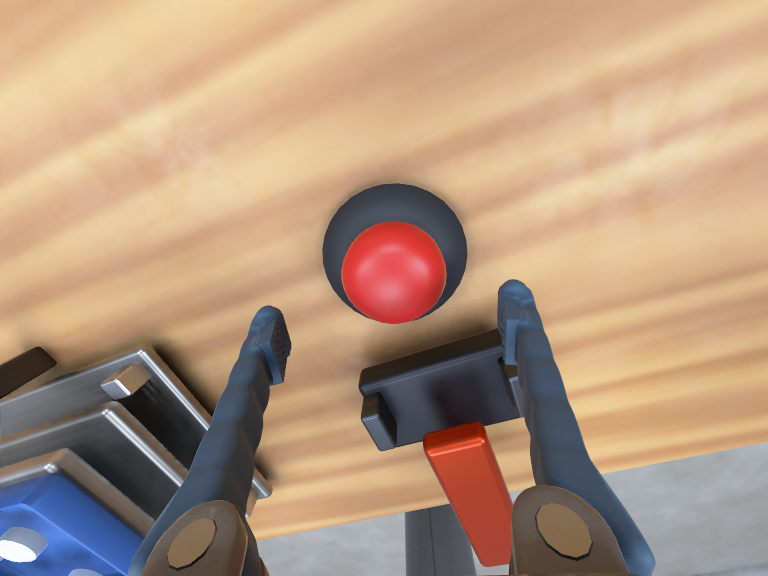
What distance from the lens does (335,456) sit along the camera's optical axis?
12.90 inches

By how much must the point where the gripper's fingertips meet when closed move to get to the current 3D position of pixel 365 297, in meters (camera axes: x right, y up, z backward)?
(-0.015, 0.011, -0.003)

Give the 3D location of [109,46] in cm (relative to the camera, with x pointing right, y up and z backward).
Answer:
(-17.0, 15.0, -18.0)

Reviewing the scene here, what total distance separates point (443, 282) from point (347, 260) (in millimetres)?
62

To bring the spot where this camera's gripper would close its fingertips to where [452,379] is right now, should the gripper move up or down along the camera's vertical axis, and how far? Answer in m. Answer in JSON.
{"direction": "down", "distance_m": 0.054}

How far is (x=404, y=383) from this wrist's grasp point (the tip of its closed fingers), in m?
0.08

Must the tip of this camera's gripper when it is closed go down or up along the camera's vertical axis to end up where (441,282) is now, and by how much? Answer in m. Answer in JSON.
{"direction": "up", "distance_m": 0.020}

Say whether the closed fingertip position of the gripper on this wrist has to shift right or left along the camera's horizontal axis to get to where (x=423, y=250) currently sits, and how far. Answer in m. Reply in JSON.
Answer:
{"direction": "right", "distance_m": 0.020}

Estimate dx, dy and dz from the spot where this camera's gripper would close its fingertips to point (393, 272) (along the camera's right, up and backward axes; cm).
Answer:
(0.2, 2.6, 0.4)

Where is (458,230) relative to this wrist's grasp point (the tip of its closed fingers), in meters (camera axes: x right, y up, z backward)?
(0.049, 0.057, -0.026)

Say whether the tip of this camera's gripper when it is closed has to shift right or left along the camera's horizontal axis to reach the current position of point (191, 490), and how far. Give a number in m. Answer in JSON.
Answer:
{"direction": "left", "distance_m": 0.054}

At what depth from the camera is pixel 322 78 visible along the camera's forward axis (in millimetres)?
182

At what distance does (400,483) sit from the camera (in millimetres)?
342

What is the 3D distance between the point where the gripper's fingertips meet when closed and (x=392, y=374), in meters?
0.08

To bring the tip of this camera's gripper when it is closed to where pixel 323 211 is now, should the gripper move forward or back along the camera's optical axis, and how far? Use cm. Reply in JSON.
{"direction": "forward", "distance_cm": 4.0}

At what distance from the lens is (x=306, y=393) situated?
0.954 ft

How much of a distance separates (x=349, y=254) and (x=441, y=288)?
2.40 inches

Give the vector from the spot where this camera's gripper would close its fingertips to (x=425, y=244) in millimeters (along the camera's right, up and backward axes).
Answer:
(21, 43, 5)

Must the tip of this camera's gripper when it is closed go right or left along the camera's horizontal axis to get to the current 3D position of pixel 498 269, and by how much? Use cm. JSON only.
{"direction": "right", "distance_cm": 8.7}

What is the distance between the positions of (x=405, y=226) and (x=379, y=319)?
0.06 m
